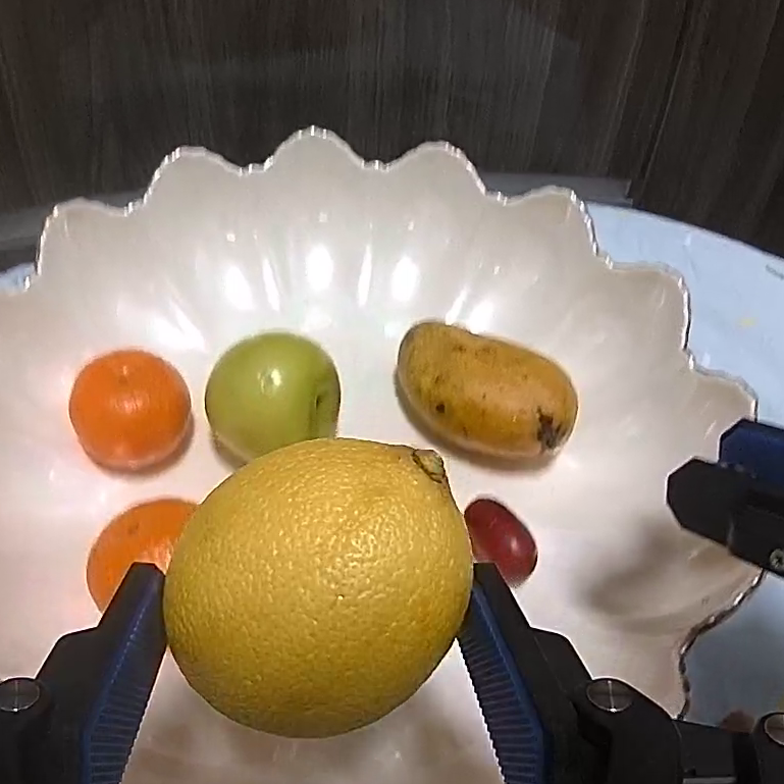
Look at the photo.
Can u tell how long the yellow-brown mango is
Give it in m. 0.072 metres.
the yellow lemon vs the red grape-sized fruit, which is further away The red grape-sized fruit.
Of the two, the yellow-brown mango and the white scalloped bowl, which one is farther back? The white scalloped bowl.
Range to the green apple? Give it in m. 0.208 metres.
